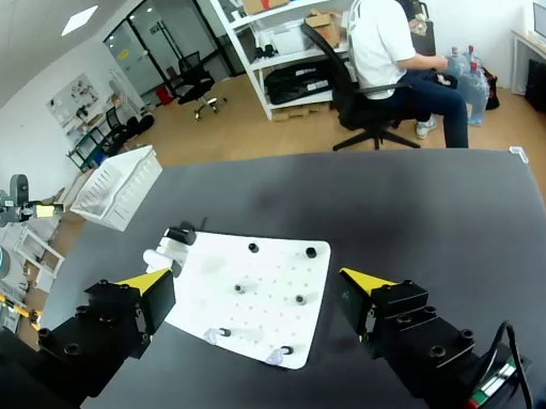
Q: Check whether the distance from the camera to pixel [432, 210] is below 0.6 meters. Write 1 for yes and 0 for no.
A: 1
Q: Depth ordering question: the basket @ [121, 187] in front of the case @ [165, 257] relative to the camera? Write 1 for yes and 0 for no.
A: 0
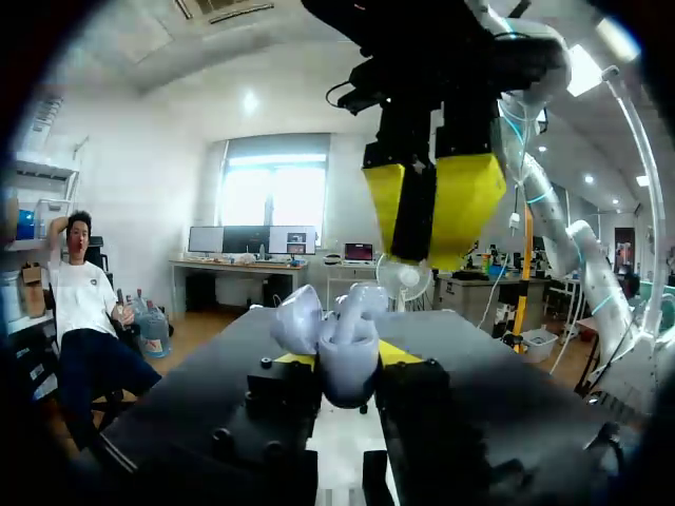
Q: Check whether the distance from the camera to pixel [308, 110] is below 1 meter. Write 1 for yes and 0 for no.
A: 0
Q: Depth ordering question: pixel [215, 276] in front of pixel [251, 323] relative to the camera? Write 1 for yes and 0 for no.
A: 0
